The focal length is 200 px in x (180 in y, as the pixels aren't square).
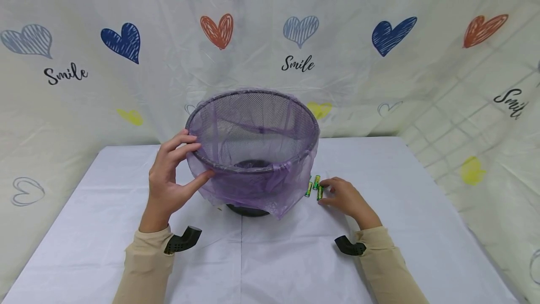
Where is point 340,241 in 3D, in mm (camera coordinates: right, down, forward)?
(163, 210, 420)

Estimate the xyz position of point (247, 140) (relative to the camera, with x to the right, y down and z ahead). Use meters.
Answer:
(-0.044, -0.033, 0.535)

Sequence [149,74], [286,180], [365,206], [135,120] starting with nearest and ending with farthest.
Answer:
[286,180] < [365,206] < [149,74] < [135,120]

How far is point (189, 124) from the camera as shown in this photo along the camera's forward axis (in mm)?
352

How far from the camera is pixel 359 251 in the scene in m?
0.395

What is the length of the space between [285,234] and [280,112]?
0.318 metres

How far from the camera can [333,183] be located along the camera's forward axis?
49.7cm

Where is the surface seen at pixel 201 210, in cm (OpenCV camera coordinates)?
(-16.3, 17.0, 51.7)

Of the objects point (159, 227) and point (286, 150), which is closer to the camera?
point (159, 227)

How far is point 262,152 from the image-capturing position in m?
0.544

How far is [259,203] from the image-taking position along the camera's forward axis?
346mm

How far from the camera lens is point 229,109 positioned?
0.439 m

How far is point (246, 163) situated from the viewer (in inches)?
22.56

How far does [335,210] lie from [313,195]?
70 millimetres

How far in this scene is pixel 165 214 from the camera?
0.317m

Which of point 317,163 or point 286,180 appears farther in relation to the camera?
point 317,163

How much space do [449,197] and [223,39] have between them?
73.9 cm

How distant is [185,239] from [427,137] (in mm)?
705

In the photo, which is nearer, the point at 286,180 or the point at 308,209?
the point at 286,180

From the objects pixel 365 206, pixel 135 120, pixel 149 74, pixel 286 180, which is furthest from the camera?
pixel 135 120

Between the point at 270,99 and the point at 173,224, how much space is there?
0.414 m

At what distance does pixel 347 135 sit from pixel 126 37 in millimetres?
703

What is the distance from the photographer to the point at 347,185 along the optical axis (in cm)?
46.9
